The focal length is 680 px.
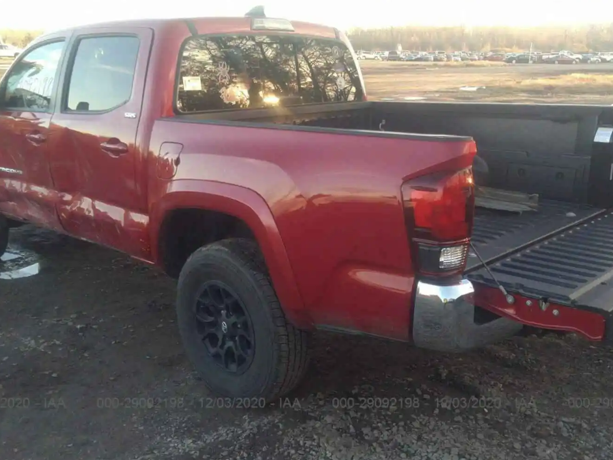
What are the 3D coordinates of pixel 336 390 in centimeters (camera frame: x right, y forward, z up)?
(16, 360, -86)

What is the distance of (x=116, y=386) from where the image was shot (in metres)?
3.72

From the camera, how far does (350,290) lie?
283cm

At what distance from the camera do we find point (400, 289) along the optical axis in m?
2.68

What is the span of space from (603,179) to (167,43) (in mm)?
2608

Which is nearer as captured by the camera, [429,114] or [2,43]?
[429,114]

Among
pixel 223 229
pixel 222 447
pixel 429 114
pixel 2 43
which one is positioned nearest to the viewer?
pixel 222 447

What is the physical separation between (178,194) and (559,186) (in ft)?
7.43

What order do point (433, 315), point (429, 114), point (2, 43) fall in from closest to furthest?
point (433, 315) < point (429, 114) < point (2, 43)

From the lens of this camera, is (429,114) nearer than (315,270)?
No

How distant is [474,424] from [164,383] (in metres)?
1.68

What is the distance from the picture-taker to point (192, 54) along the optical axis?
149 inches

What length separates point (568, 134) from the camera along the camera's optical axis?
156 inches

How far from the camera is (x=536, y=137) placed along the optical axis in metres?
4.08

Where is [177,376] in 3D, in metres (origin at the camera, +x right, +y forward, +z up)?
(-0.73, 3.83, -0.82)

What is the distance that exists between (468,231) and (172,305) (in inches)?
109

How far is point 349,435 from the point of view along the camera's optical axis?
3.17m

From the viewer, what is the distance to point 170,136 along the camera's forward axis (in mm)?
3478

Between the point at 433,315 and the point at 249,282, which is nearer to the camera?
the point at 433,315

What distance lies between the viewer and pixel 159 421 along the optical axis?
3357 millimetres

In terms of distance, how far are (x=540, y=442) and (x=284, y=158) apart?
172 cm

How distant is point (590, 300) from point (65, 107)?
3304mm

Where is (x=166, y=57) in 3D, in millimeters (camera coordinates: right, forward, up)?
(-751, 3649, 925)
